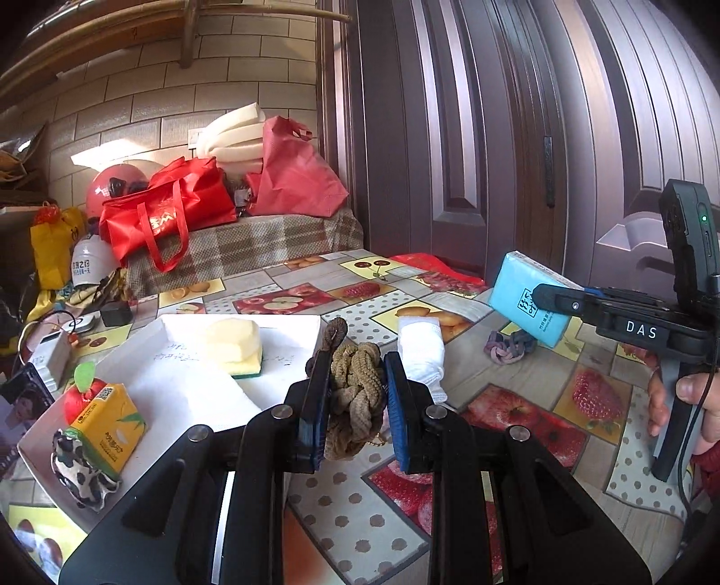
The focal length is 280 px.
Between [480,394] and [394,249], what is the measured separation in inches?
31.03

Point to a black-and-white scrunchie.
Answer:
[81,472]

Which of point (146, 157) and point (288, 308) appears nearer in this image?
point (288, 308)

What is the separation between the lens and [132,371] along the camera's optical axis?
0.844 feet

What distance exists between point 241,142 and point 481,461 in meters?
0.917

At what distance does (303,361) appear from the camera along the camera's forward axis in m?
0.307

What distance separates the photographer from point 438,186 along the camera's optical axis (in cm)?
83.7

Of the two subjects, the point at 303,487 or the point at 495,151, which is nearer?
the point at 303,487

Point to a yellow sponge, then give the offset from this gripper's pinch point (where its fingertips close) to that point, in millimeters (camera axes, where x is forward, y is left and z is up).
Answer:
(234, 344), offset (121, 119, -14)

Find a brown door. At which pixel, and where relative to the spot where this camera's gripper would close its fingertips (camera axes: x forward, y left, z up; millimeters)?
(495,134), offset (460, -376, 468)

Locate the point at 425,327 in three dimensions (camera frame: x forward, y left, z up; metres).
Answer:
(0.266, -0.067, -0.032)

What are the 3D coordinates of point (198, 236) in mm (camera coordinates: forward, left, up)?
(661, 433, 162)

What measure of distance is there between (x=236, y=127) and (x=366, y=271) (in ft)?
1.985

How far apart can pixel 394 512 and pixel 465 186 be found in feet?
2.709

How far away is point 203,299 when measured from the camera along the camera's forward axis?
51.0 centimetres

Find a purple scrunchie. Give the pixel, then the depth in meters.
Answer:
[510, 346], 0.266 meters

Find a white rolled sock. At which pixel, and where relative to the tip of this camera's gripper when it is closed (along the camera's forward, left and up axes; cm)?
(420, 346), offset (12.5, -6.2, -1.4)

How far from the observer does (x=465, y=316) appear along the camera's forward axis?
387mm

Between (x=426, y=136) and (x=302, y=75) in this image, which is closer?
(x=426, y=136)

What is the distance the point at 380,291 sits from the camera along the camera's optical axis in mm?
501

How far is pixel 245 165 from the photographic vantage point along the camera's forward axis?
784 millimetres

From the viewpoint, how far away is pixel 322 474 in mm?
168

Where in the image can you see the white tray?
(288,322)
